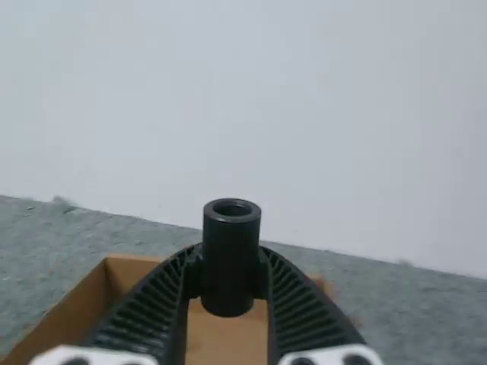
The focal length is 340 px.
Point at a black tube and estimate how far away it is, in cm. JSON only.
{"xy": [230, 220], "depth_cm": 10.4}
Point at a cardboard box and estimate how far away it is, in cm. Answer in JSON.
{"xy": [236, 341], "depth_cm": 22.9}
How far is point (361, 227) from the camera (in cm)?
33.3
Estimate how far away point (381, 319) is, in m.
0.253
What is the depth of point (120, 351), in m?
0.072
